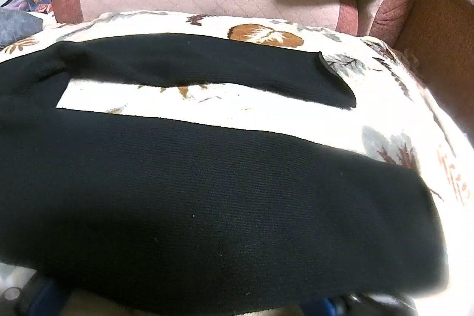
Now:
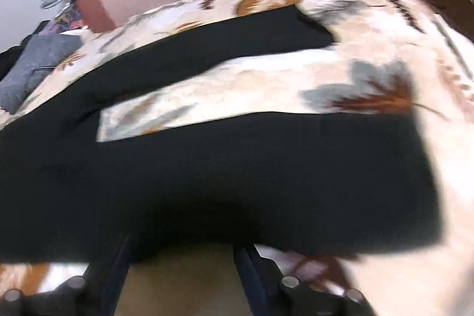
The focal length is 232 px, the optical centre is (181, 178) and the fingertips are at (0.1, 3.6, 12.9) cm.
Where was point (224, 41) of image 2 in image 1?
[219, 59]
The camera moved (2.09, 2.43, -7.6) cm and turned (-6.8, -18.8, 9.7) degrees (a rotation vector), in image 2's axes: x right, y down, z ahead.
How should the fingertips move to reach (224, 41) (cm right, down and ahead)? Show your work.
In image 1: (219, 59)
Lens distortion: too large to triangulate
Depth ≈ 23.7 cm
Right of the camera ≈ 5.1 cm
Down from the camera ≈ -16.2 cm
Offset = (right, down, depth) - fingertips = (5.1, -16.2, 23.7) - (0.1, 3.6, 12.9) = (5.0, -19.8, 10.8) cm
Between the fingers? no
